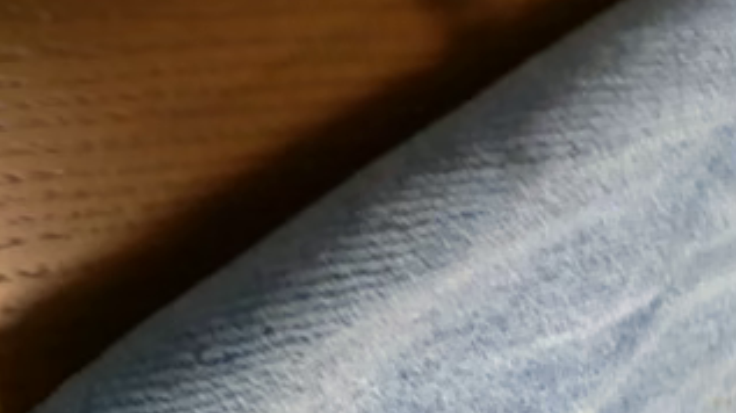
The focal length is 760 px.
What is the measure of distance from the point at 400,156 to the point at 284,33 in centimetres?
2.7

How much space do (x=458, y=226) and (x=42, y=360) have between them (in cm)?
6.9

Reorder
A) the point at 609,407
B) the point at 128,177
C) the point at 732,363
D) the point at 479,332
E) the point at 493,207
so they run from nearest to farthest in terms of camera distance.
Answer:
the point at 128,177 < the point at 493,207 < the point at 479,332 < the point at 609,407 < the point at 732,363

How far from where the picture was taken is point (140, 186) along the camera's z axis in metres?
0.11

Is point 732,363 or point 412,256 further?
point 732,363

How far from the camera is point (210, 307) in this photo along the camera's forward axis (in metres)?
0.11

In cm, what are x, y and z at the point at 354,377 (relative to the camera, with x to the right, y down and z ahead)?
(-0.3, 3.1, 13.9)

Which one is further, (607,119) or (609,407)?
(609,407)

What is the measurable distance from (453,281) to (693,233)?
0.262ft

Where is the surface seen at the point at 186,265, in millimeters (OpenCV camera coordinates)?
(-29, 9, 119)

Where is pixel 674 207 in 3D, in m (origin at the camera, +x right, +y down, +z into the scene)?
(0.068, 0.000, 0.177)

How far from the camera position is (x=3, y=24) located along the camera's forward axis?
0.09 m

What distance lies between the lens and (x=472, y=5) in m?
0.13

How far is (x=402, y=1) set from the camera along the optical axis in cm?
11.7

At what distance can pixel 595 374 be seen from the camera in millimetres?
193

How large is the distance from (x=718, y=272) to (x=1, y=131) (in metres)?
0.18

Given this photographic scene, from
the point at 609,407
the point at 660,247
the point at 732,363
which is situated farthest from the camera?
the point at 732,363

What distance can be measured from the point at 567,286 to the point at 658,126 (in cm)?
4.0

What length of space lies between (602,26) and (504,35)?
0.02 meters

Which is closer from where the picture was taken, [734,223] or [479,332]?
[479,332]

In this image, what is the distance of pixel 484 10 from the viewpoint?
0.418ft

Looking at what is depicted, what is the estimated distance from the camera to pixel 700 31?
0.14 metres

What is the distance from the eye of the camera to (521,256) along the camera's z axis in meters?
0.15
